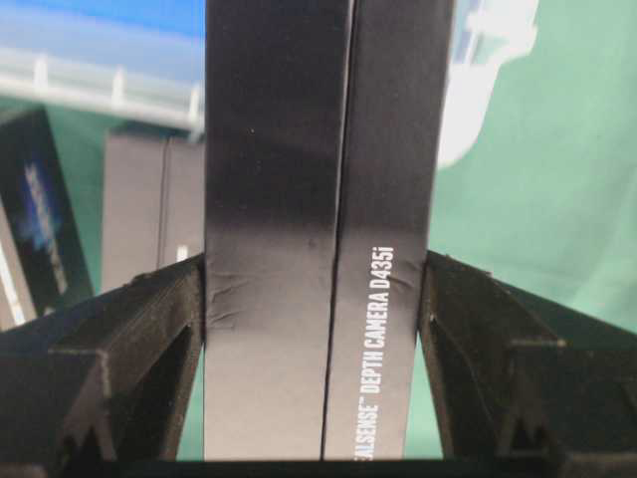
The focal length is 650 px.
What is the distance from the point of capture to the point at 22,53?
28.7 cm

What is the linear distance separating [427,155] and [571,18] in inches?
12.87

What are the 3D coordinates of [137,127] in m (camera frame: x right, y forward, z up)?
(-0.112, 0.410, 0.076)

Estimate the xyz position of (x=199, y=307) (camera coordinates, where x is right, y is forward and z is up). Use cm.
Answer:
(-2.7, 15.2, -1.4)

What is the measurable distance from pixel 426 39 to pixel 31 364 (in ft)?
0.29

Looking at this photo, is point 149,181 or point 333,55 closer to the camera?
point 333,55

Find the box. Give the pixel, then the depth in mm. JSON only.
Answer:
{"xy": [318, 199], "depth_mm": 133}

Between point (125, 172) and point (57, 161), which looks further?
point (57, 161)

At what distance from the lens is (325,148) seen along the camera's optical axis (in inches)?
5.07

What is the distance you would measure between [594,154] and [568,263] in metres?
0.08

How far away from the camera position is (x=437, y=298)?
13.6cm

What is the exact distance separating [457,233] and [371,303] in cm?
32.0

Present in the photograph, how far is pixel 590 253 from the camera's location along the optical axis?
0.46 m

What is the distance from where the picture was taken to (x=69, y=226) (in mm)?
432

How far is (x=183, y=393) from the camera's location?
0.14 m

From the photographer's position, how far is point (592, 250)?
455 millimetres

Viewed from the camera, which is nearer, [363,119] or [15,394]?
[15,394]

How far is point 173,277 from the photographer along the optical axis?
0.13m
